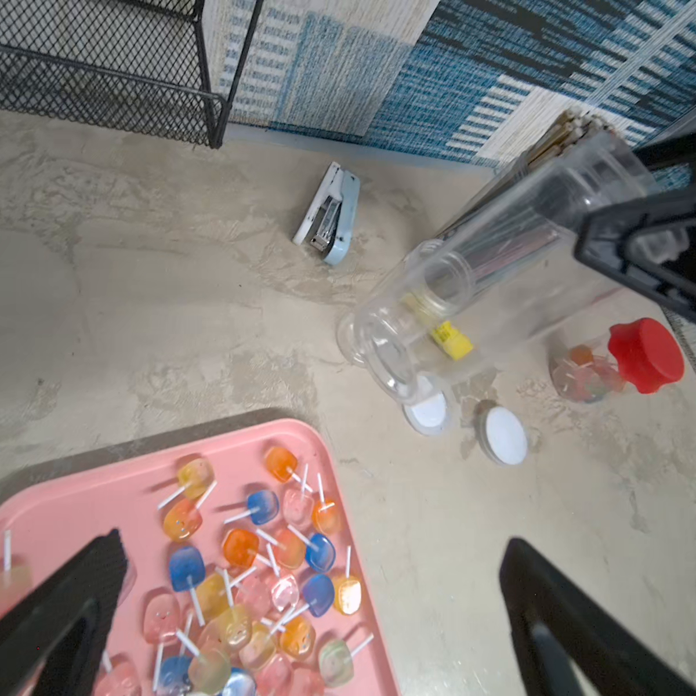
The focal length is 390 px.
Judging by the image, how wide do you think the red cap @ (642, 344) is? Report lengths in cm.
about 6.6 centimeters
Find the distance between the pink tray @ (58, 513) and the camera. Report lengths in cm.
about 22.2 centimeters
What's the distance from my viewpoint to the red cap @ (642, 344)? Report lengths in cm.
about 38.4 centimeters
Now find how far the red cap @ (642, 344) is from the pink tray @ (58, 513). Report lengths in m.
about 0.505 meters
